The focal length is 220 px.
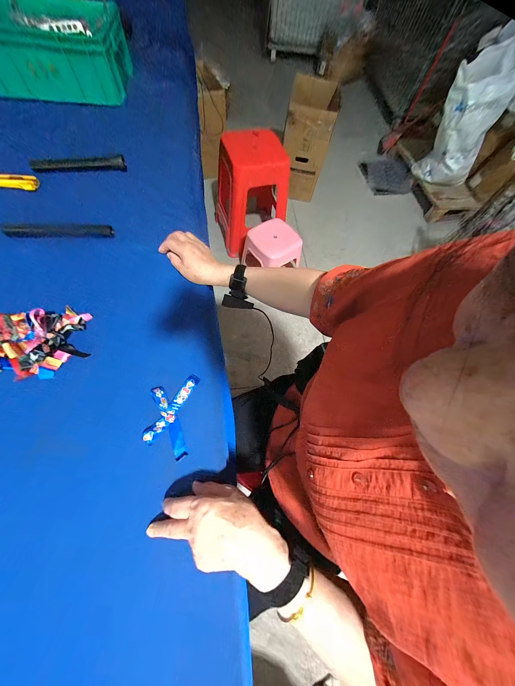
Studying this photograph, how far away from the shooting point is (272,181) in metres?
1.171

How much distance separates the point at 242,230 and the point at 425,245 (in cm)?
151.6

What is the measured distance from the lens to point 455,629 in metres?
0.151

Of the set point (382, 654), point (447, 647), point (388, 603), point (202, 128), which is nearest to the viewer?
point (447, 647)

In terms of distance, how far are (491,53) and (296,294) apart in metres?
2.117

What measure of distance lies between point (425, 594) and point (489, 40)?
109.85 inches

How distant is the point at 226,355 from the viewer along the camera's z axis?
116.1 centimetres

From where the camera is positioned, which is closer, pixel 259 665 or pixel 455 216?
pixel 259 665

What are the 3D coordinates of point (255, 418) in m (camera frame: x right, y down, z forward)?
(-0.006, 0.189, 0.554)

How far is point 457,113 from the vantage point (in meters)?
1.369

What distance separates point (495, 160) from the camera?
154.9cm

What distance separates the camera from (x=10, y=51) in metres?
0.630

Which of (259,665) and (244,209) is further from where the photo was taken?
(244,209)

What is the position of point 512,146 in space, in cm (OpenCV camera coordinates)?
(172.1, -133.2, 149.2)

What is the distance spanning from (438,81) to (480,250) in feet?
8.902

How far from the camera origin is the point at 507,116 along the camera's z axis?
4.513 ft

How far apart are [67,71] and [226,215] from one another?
2.506ft

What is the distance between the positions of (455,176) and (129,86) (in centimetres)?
217.8

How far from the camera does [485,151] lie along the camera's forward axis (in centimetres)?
151.3

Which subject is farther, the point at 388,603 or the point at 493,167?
the point at 493,167

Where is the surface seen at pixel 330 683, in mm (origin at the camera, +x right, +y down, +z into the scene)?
(260, 1211, 784)

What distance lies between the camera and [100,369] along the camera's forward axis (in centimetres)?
73.2

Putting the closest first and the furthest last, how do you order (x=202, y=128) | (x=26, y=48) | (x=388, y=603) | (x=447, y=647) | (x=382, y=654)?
(x=447, y=647), (x=388, y=603), (x=382, y=654), (x=26, y=48), (x=202, y=128)
